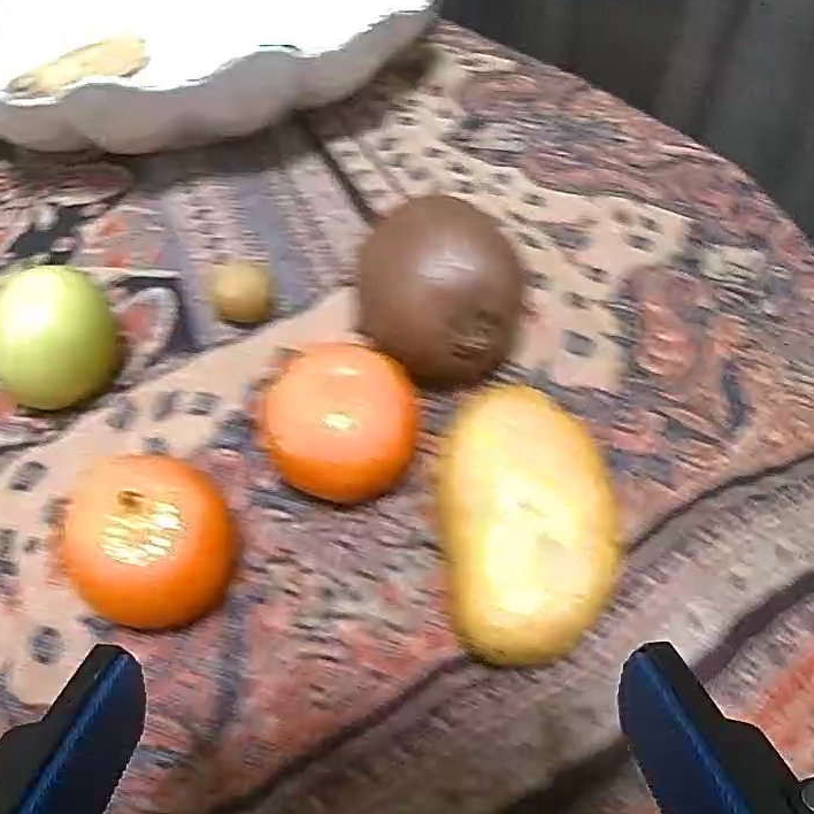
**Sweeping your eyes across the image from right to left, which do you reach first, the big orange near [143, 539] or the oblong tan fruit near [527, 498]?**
the oblong tan fruit

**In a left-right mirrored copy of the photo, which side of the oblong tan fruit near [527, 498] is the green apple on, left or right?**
right

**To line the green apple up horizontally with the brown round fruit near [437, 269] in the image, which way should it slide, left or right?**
right

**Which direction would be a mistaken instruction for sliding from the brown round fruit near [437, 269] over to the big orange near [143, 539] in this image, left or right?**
right

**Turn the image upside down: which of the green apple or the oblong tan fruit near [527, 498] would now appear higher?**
the oblong tan fruit

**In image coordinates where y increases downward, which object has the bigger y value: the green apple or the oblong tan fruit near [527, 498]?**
the oblong tan fruit

